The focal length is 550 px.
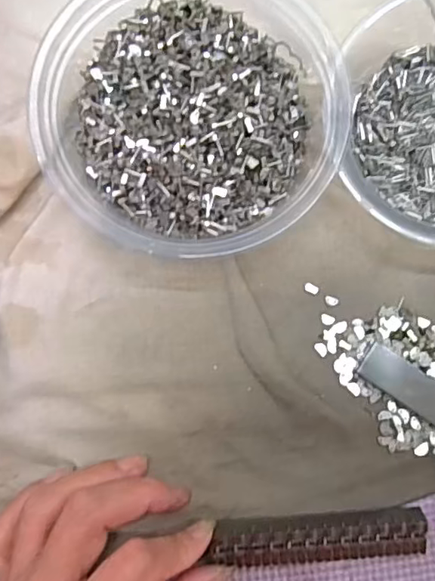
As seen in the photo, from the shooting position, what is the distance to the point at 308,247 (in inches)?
10.84

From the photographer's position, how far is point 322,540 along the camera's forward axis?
25.2cm

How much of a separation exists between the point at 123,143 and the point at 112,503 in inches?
5.88

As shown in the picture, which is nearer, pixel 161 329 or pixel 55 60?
pixel 55 60

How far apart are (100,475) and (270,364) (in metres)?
0.09

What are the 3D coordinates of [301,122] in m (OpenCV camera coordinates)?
(0.040, -0.080, 0.256)

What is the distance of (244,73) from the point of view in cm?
24.5

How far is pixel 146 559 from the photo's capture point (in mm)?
219

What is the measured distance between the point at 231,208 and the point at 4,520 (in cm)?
16.6

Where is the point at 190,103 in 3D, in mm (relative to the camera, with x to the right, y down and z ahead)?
(-12, -81, 235)

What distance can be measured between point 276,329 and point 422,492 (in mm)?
102

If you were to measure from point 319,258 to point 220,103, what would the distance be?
9.0 centimetres

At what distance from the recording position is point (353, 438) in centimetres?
26.6

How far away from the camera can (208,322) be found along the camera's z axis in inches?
10.74

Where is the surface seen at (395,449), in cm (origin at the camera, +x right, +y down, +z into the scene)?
(8.5, 7.5, 26.5)

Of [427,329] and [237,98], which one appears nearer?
[237,98]

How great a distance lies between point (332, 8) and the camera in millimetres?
299

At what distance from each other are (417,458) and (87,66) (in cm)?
24.0

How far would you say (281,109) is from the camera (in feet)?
0.83

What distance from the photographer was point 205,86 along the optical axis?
0.783ft

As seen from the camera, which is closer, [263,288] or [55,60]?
[55,60]
